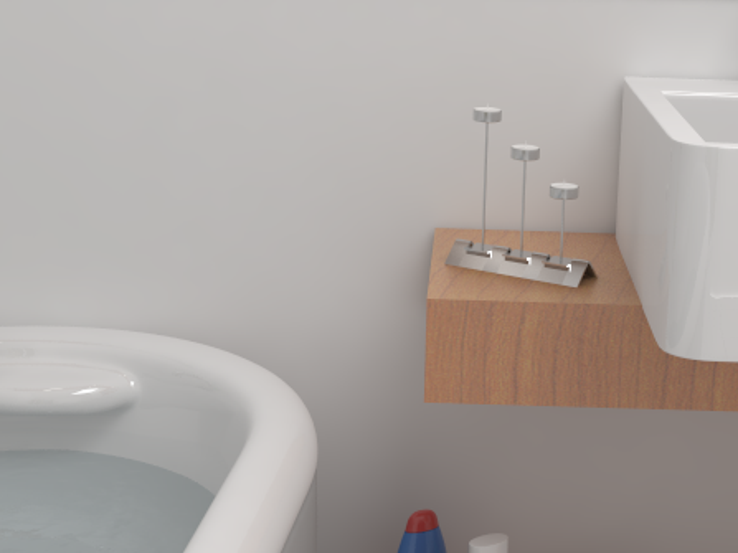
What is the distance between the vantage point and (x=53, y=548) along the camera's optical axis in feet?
5.47

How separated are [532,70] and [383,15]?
0.21 metres

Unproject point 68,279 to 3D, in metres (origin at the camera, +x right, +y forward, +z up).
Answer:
(-0.41, 2.05, 0.00)

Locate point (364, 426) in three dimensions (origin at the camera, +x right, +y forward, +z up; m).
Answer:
(-0.01, 2.07, -0.21)

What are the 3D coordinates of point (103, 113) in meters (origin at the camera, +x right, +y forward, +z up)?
(-0.35, 1.98, 0.22)

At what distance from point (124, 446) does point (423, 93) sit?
0.60m

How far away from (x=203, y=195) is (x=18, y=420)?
0.38 metres

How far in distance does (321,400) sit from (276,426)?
41 centimetres

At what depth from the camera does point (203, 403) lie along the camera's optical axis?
6.07 feet

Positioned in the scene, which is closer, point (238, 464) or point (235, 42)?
point (238, 464)

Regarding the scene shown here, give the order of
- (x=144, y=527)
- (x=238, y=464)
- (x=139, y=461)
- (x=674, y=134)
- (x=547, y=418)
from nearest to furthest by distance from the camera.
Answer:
(x=674, y=134) < (x=238, y=464) < (x=144, y=527) < (x=139, y=461) < (x=547, y=418)

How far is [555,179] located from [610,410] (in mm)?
339

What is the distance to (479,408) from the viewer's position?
6.74 feet

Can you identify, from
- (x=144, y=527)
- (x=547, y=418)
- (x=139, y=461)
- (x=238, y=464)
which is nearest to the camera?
(x=238, y=464)

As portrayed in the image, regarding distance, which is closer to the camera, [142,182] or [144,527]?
[144,527]

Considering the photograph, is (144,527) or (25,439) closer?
(144,527)

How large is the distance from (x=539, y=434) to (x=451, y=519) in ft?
0.58

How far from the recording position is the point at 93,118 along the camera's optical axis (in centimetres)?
199

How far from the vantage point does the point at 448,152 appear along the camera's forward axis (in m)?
1.97

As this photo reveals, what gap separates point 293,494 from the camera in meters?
1.55

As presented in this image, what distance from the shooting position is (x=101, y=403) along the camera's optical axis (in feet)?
6.21

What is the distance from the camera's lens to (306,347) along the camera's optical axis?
2049mm

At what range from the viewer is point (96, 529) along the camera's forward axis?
172 cm
